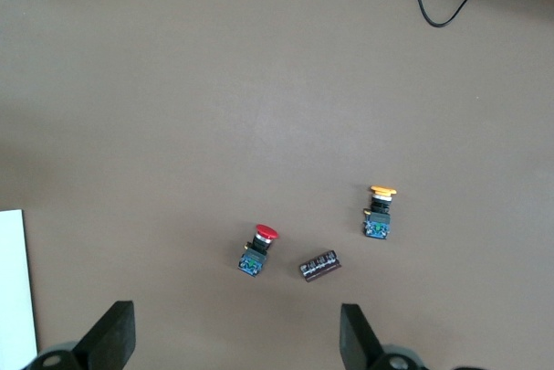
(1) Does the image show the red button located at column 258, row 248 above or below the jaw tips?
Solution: above
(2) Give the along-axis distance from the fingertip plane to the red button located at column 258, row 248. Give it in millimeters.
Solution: 398 mm
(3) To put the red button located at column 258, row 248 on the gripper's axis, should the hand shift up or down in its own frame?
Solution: down
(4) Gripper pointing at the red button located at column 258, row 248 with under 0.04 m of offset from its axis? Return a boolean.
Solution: false
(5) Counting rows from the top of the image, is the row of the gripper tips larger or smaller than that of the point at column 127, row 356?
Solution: smaller
